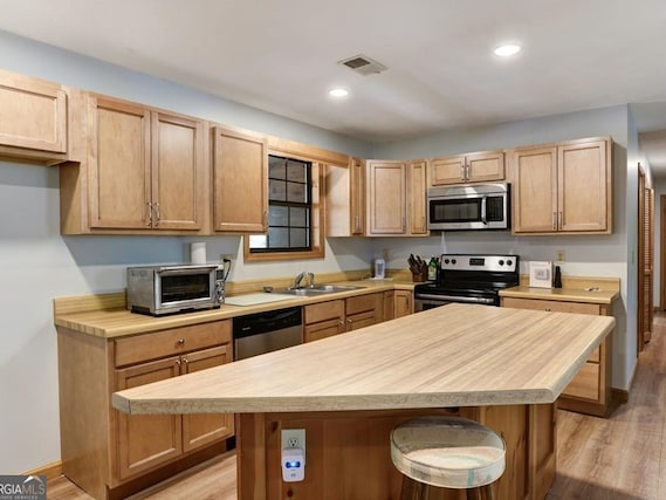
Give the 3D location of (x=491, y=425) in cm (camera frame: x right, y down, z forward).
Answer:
(58, 65, 167)

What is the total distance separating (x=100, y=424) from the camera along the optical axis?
232 cm

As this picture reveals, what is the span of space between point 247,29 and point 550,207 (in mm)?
2700

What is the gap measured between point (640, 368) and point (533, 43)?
12.1 feet

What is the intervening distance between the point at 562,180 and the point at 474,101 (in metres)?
0.96

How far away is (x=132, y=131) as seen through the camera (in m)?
2.63

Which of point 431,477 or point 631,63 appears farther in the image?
point 631,63

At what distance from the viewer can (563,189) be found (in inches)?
142

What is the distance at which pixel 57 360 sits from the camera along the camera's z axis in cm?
261

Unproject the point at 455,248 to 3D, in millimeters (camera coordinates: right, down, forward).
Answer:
(1241, -12, 4559)

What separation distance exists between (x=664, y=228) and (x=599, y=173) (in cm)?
553

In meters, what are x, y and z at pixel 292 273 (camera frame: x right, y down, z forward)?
(-0.36, 0.21, 4.09)

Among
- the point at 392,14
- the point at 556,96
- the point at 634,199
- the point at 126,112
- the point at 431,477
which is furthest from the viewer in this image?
the point at 634,199

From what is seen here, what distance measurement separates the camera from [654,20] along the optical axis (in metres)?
2.21

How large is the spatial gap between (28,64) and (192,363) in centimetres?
184

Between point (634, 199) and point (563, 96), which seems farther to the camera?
point (634, 199)

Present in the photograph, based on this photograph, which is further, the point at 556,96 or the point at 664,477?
the point at 556,96

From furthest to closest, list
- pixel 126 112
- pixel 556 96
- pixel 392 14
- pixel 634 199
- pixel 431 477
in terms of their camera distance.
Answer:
pixel 634 199 → pixel 556 96 → pixel 126 112 → pixel 392 14 → pixel 431 477

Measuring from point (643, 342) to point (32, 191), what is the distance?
20.0ft

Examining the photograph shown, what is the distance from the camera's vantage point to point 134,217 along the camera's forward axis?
2.63m

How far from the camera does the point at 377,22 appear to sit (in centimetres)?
227

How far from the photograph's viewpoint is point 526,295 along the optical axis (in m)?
3.50

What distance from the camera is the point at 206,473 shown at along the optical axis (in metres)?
2.65
